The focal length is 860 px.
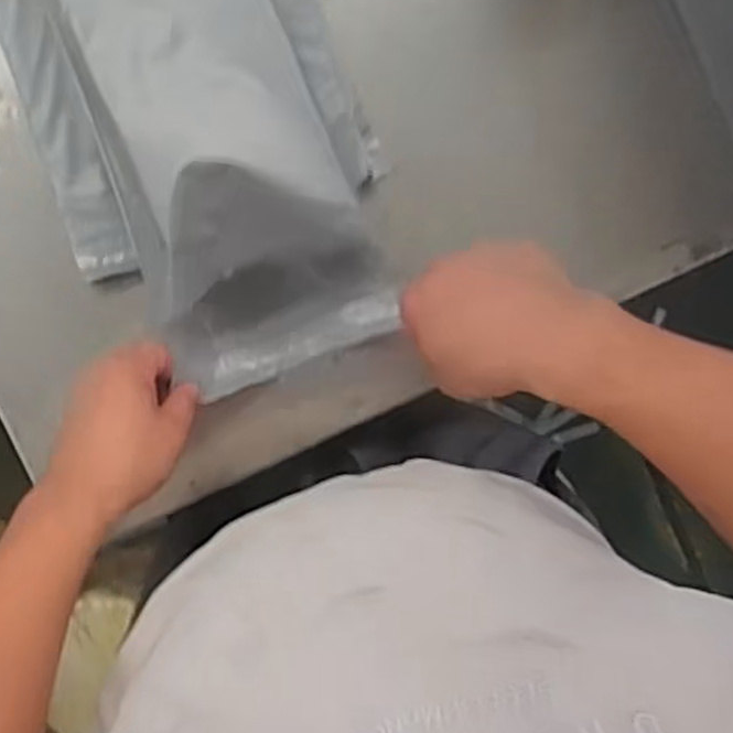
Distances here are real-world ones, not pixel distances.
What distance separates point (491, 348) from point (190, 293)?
204 mm

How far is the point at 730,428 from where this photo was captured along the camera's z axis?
44.3cm

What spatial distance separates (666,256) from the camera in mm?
714

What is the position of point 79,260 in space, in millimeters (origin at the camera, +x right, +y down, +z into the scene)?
(-212, -78, 614)

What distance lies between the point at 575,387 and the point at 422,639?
0.753 feet

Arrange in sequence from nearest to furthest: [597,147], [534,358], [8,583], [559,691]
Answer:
[559,691], [8,583], [534,358], [597,147]

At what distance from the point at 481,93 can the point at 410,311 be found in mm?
227

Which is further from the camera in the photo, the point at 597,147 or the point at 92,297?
the point at 597,147

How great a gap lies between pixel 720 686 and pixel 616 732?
35 mm

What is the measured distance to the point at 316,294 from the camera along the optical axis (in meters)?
0.645

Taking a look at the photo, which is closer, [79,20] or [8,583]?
[8,583]

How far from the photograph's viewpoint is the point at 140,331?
0.647 m

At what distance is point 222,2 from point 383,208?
0.628 ft

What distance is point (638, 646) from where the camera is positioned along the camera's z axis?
0.273m

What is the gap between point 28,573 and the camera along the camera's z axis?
460 millimetres

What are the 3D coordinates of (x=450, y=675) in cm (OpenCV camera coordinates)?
(2.6, 10.0, 27.9)

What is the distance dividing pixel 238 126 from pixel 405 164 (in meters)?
0.155

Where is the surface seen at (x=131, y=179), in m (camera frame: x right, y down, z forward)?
(-0.157, -0.123, 0.558)

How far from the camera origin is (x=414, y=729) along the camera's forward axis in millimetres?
263

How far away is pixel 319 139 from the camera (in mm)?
566

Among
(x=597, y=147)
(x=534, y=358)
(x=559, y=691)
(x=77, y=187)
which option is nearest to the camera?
(x=559, y=691)

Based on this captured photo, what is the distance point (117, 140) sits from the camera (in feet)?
1.805

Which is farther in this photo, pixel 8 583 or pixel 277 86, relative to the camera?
pixel 277 86
